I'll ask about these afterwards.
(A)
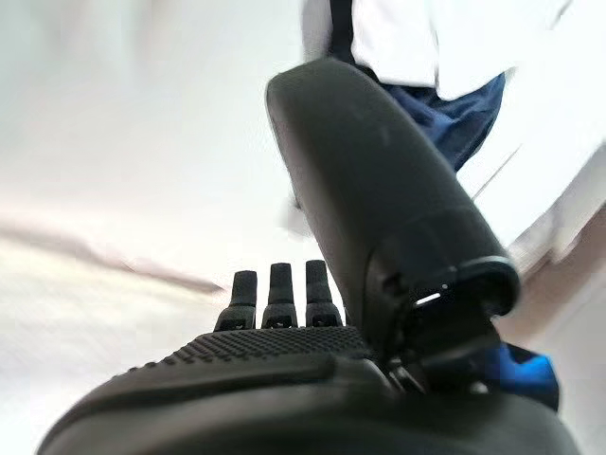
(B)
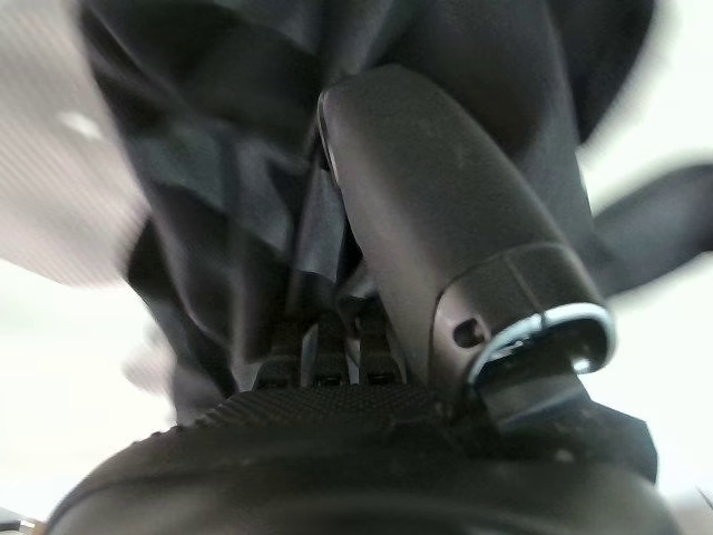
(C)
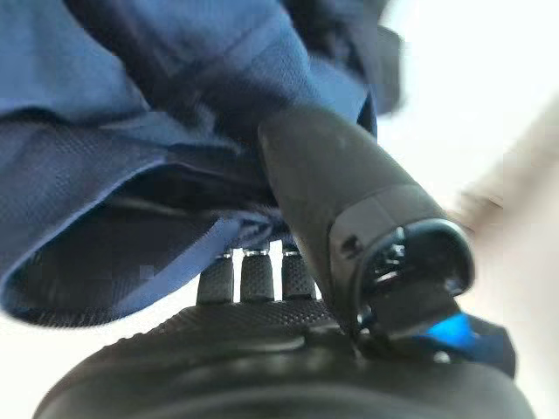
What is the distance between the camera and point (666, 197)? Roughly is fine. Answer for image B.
201 mm
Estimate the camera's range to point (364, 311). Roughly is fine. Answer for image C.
54 mm
